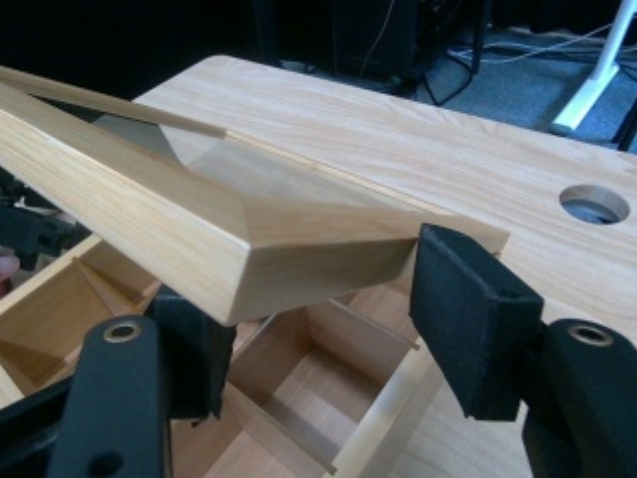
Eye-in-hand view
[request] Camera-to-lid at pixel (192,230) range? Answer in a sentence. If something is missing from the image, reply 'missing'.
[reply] The lid at pixel (192,230) has a depth from the camera of 2.6 inches.
